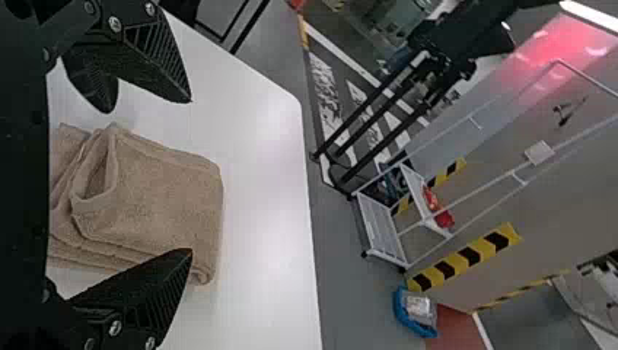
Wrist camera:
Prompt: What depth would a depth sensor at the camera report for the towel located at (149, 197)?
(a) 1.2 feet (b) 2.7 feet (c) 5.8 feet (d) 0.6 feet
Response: (a) 1.2 feet

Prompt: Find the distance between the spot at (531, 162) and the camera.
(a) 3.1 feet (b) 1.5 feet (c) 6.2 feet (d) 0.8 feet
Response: (c) 6.2 feet

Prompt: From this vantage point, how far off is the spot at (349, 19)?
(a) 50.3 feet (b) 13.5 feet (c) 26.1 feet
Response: (c) 26.1 feet

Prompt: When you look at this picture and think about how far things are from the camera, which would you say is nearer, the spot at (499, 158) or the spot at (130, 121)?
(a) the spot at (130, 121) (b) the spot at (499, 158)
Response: (a) the spot at (130, 121)

